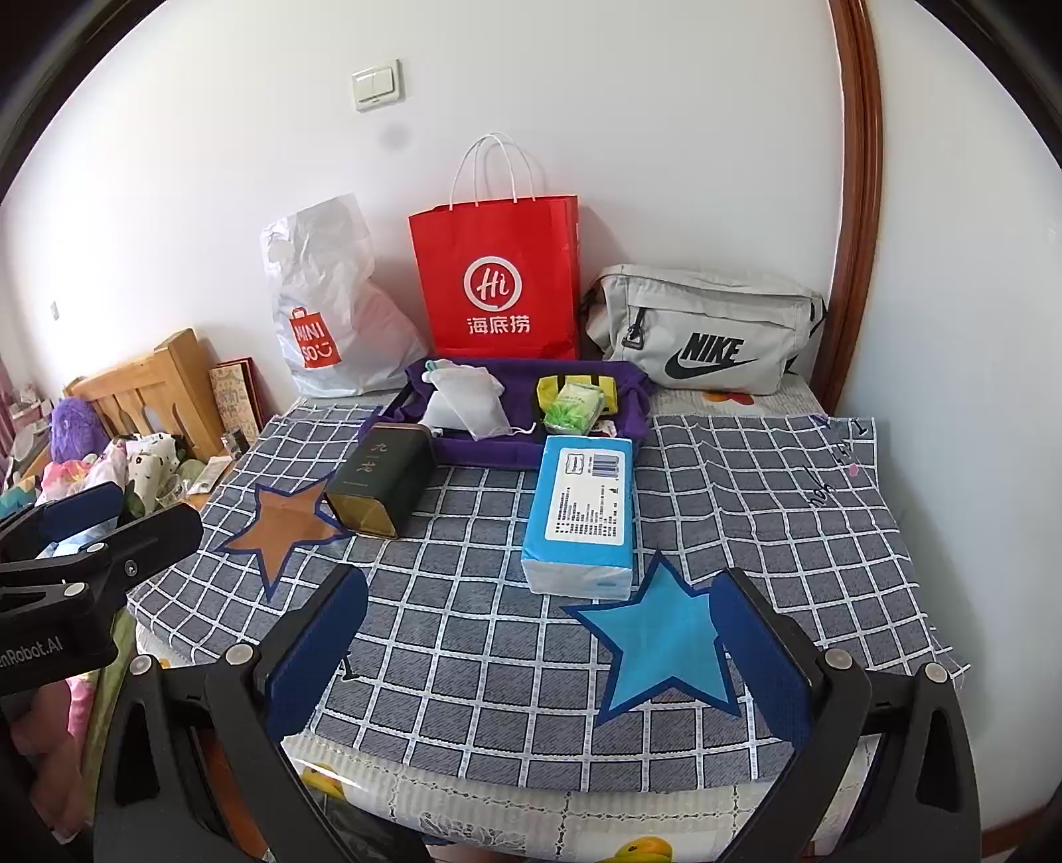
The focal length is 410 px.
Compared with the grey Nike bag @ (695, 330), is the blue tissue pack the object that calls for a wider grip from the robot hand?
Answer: No
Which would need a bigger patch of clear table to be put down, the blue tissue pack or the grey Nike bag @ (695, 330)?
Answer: The grey Nike bag
